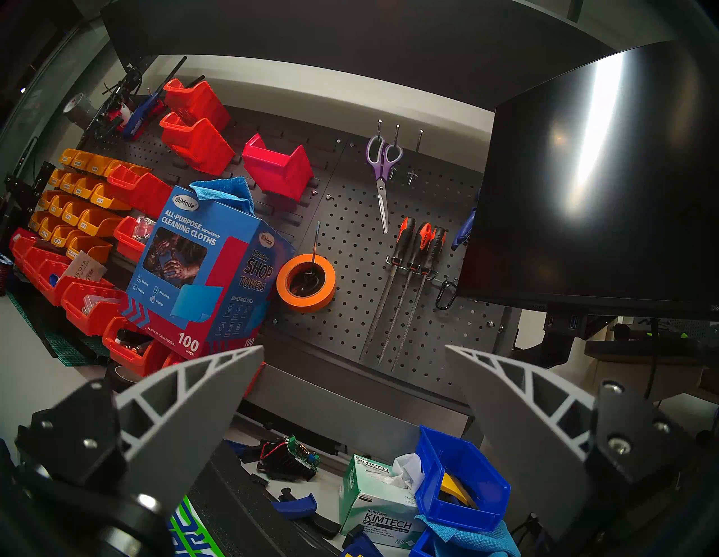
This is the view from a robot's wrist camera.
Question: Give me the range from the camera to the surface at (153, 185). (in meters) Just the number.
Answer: 0.528

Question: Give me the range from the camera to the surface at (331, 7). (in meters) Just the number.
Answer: 0.499

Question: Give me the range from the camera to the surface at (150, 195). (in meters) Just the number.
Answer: 0.532

